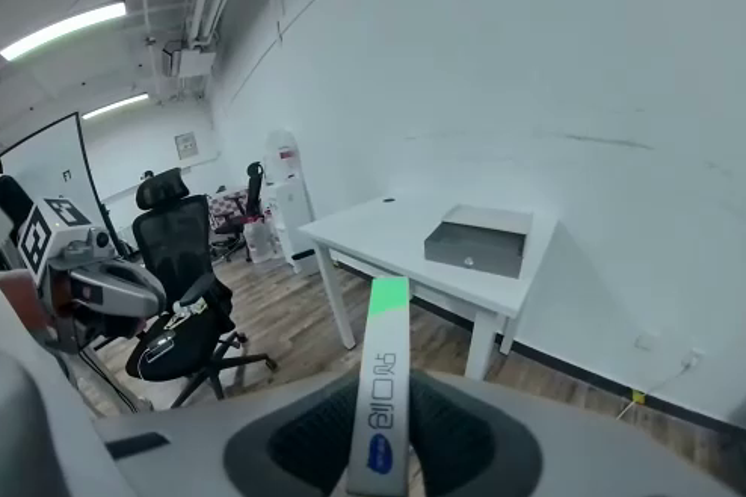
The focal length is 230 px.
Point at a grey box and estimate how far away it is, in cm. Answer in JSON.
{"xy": [480, 239], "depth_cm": 60.5}
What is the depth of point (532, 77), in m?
0.579
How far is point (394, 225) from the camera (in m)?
0.817
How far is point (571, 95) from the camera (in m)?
0.522
